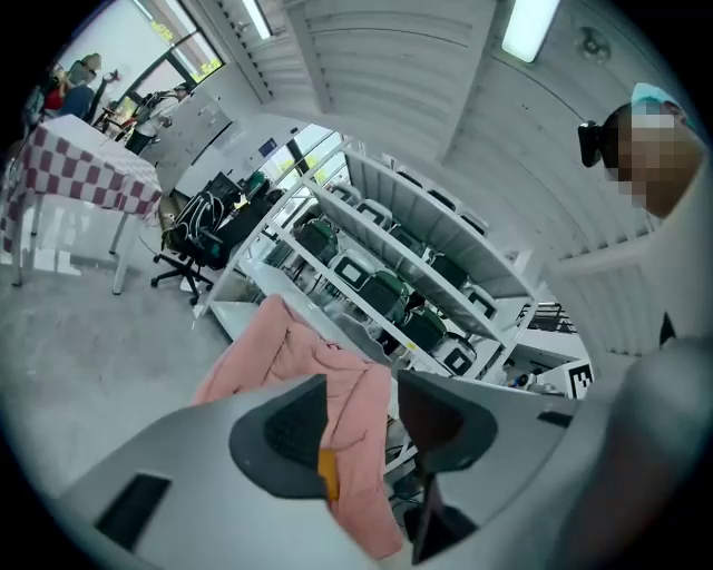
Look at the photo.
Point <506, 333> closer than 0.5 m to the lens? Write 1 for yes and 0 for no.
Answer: 0
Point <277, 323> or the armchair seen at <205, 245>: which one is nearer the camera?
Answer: point <277, 323>
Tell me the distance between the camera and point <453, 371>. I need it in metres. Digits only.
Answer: 1.03
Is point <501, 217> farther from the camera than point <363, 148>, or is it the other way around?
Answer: point <363, 148>
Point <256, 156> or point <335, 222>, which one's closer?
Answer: point <335, 222>
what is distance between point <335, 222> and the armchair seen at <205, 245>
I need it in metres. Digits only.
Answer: 1.21
